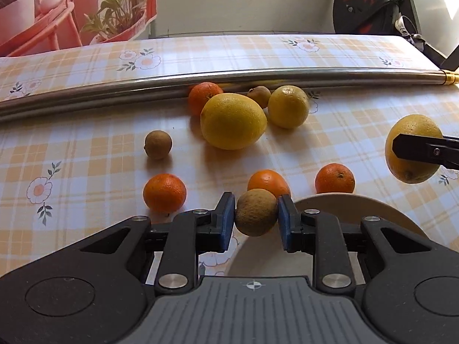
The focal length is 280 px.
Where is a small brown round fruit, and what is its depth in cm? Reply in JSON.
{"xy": [256, 211], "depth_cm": 13.4}
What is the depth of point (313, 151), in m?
0.294
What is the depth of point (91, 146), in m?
0.253
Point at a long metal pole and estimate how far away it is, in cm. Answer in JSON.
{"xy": [147, 89], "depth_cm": 29.3}
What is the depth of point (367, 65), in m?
0.448
